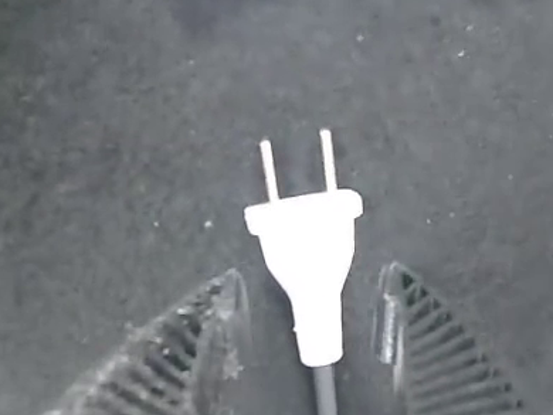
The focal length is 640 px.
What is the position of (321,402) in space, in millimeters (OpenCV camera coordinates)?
(10, 45, 149)

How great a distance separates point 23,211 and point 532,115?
11.4cm

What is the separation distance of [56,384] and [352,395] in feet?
0.215

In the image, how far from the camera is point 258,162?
13.9cm

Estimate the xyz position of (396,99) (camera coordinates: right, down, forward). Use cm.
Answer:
(2.7, -2.4, 14.2)

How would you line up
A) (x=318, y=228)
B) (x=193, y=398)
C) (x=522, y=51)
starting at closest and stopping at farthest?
(x=193, y=398)
(x=318, y=228)
(x=522, y=51)

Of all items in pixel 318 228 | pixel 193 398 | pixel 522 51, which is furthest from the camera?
pixel 522 51

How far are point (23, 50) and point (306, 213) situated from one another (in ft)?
0.210

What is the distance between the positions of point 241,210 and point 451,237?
5.0cm

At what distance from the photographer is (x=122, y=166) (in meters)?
0.135

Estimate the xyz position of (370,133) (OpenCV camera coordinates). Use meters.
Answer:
(0.021, -0.016, 0.142)

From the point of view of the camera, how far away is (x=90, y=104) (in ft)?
0.433

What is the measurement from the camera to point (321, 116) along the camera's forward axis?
0.460 ft

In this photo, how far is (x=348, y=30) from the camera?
13.9 cm

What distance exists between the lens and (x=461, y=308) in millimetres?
152

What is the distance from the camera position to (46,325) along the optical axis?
136 millimetres

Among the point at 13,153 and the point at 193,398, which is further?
the point at 13,153

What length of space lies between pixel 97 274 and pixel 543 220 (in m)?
0.103

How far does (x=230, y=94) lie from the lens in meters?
0.136

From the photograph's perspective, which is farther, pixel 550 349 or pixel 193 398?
pixel 550 349

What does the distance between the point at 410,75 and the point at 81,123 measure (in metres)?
0.071

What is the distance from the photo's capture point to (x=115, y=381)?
3.74 inches
